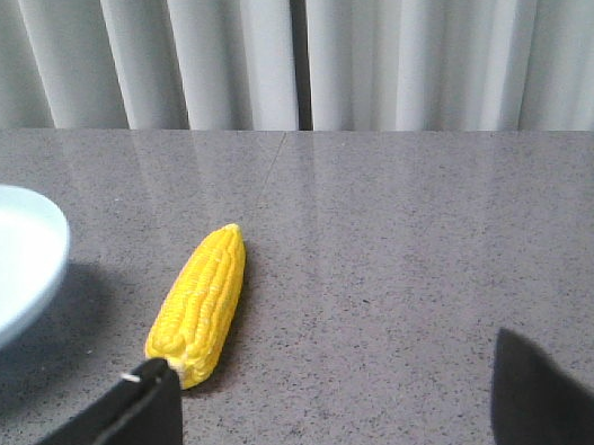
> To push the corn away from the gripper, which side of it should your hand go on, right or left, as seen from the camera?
Right.
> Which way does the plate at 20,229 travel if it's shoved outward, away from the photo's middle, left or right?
Left.
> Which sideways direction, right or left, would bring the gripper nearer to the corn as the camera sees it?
Left.
